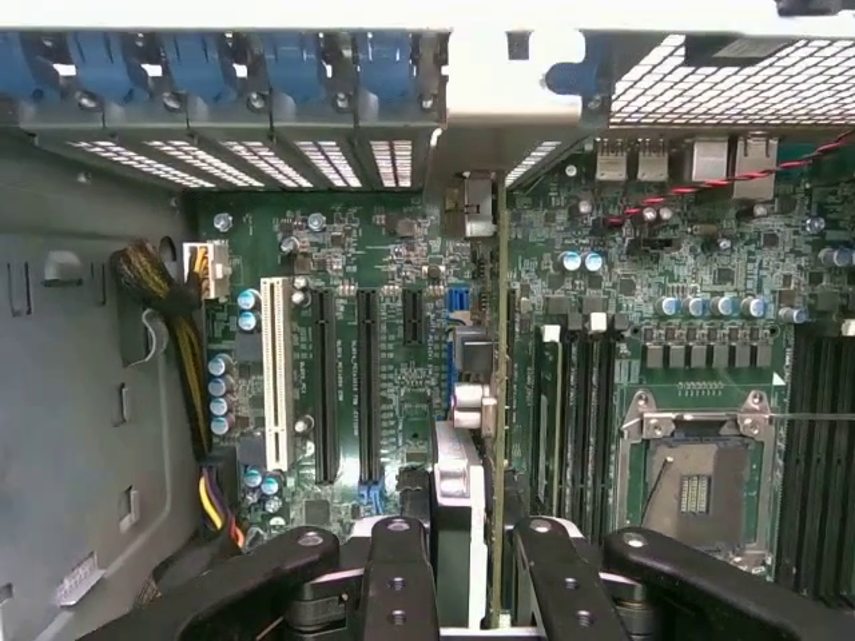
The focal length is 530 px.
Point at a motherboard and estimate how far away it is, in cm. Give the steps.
Position in the image: (655, 321)
Endpoints: (207, 351), (794, 366)
Size in pixels = √((794 - 207)² + (366 - 351)²) = 587 px
Real size ≈ 27.6 cm
Depth = focal length × real size / size in pixels = 530 × 27.6 / 587 = 24.9 cm
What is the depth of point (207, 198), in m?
0.232
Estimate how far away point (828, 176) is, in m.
0.230
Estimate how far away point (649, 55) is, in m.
0.134
